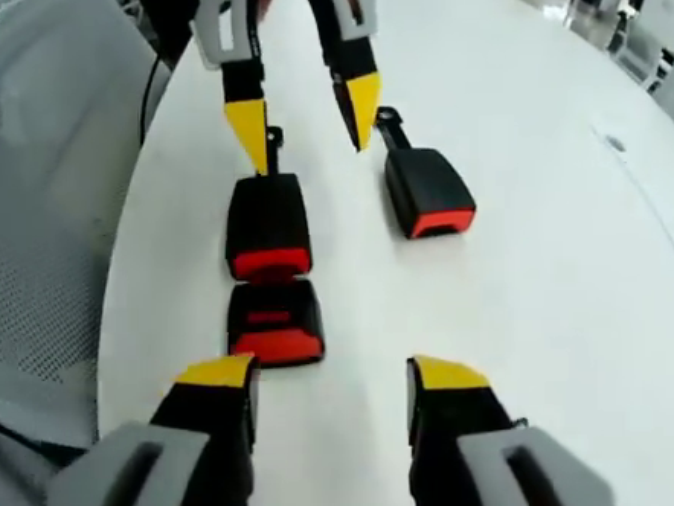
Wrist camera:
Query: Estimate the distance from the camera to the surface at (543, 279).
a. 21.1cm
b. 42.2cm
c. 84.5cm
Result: a.
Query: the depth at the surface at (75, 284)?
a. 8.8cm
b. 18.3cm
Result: b.
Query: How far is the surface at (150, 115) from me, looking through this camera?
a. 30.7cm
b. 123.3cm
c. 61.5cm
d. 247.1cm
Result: a.
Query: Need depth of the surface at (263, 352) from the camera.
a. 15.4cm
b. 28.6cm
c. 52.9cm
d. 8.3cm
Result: a.
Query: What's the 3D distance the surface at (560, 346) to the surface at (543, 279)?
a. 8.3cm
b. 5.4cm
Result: b.
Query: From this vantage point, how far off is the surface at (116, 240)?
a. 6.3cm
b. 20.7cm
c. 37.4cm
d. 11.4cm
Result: b.
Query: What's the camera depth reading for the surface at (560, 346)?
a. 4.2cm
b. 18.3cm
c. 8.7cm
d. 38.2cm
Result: b.
